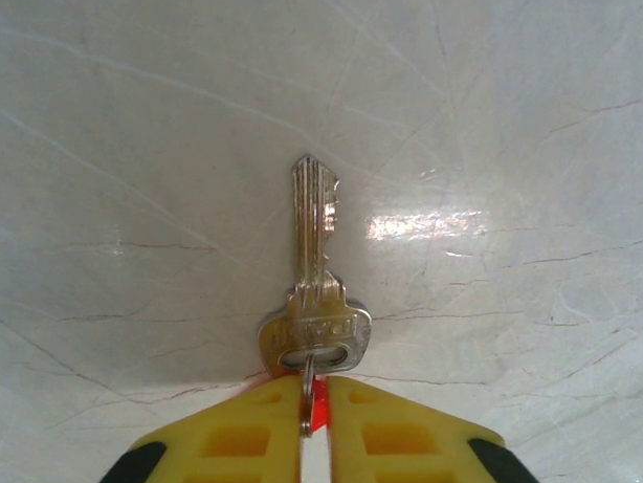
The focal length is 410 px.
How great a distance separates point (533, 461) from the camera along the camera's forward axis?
0.149 meters

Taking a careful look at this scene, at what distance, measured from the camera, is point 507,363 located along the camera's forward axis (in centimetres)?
11.3

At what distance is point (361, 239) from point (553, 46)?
0.150 ft

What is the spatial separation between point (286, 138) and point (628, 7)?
5.9 cm

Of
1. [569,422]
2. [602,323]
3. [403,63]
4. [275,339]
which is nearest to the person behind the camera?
[403,63]

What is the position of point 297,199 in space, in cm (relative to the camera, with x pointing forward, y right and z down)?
(7.3, -0.4, -0.7)

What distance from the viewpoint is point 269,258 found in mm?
79

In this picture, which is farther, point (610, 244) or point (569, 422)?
point (569, 422)

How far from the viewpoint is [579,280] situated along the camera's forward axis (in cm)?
10.1

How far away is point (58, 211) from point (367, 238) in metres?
0.054

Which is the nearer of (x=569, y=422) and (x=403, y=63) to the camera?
(x=403, y=63)

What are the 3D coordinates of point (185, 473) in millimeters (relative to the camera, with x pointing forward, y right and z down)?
(57, -19, 33)

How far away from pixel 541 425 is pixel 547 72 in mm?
116

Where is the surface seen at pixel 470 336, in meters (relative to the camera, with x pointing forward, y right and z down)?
(0.104, 0.037, 0.024)

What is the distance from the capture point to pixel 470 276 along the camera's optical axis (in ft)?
0.302

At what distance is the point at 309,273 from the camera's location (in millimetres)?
81

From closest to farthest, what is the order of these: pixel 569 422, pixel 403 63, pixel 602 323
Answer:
pixel 403 63, pixel 602 323, pixel 569 422

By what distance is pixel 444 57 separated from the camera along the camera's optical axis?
0.065 meters

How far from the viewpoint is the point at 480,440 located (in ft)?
0.208

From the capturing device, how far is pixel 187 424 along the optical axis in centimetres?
6.8

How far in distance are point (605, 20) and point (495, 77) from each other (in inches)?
0.75

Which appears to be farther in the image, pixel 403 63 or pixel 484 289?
pixel 484 289

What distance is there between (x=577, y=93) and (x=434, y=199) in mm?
31
